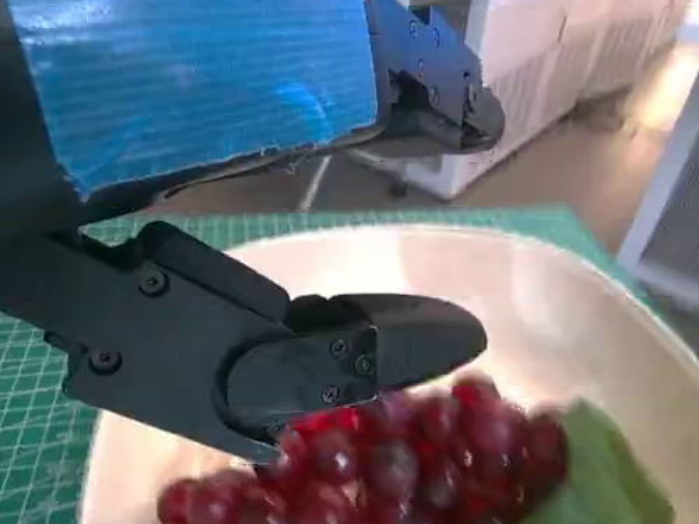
Prompt: Compute the depth of the spot at x=540, y=267 in camera coordinates. Round it.
Response: Around 0.29 metres.

Prompt: From the camera, how far is the spot at x=389, y=505? Round it.
Response: About 0.21 metres from the camera.

Prompt: Tell me if the spot at x=484, y=253 is nearer to the camera than 0.2 metres. Answer yes or no.
Response: no

Prompt: For the log: distance between the spot at x=69, y=478 and the spot at x=540, y=267? Round it.
Response: Straight line: 0.25 metres.

Prompt: Next: the spot at x=3, y=505 or the spot at x=343, y=282, which is closer to the camera?
Response: Pretty sure it's the spot at x=3, y=505.

Prompt: What distance is the spot at x=69, y=478 from the camera at? Round it.
Response: Close to 0.24 metres.

Prompt: For this image, determine the depth of the spot at x=625, y=364. Round it.
Response: 0.26 metres.

